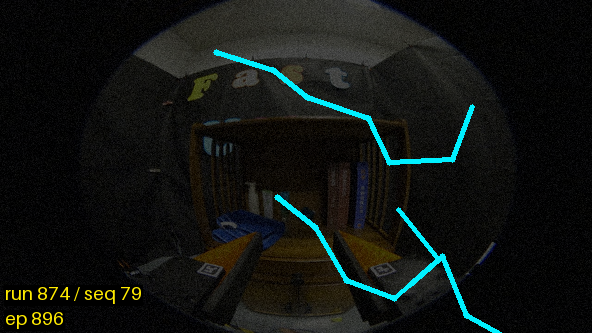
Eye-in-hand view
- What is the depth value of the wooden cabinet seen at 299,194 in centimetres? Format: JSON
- {"estimate_cm": 73.7}
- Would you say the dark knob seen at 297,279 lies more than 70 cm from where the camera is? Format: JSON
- {"estimate": false}
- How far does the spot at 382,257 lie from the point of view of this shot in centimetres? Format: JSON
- {"estimate_cm": 7.8}
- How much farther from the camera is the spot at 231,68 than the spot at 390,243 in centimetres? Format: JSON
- {"estimate_cm": 97.0}
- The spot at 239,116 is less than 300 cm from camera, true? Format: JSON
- {"estimate": true}
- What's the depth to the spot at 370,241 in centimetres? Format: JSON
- {"estimate_cm": 41.3}
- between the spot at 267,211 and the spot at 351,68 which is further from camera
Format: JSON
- {"estimate": "spot at 351,68"}
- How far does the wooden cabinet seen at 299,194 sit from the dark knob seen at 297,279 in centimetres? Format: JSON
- {"estimate_cm": 46.4}
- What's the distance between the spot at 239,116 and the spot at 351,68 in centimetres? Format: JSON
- {"estimate_cm": 160.6}
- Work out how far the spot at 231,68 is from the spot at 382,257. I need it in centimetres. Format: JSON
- {"estimate_cm": 225.1}
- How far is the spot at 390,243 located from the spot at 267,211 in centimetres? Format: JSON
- {"estimate_cm": 52.0}
